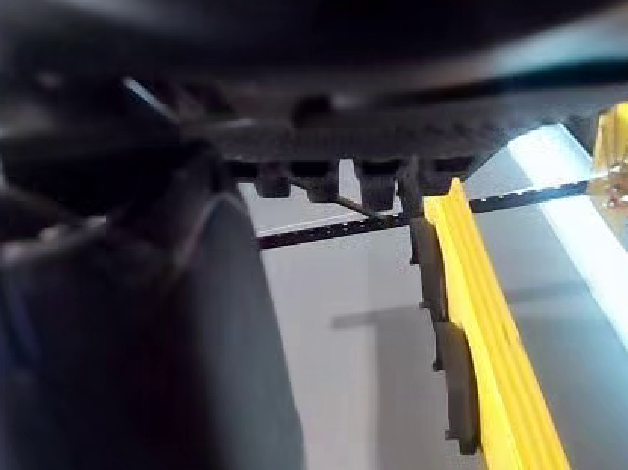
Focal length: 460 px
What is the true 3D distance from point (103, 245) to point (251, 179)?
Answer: 6 centimetres
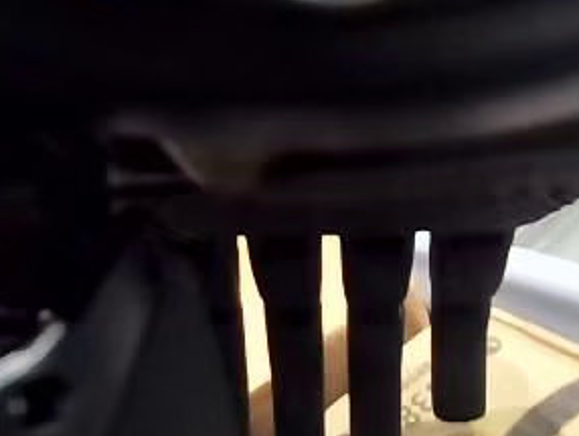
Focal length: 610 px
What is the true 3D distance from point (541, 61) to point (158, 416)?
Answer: 5 centimetres
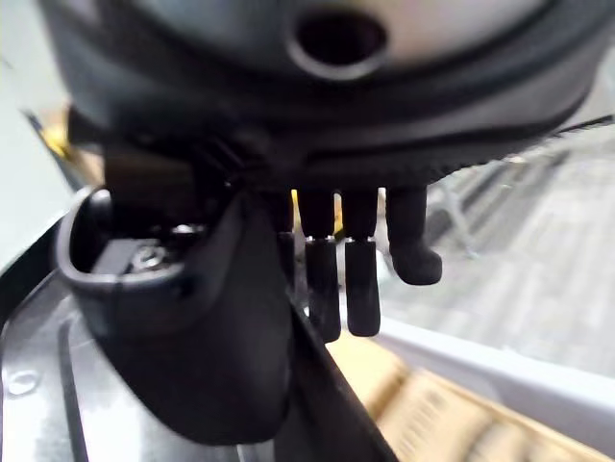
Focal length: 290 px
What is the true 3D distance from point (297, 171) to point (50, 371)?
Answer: 15 centimetres
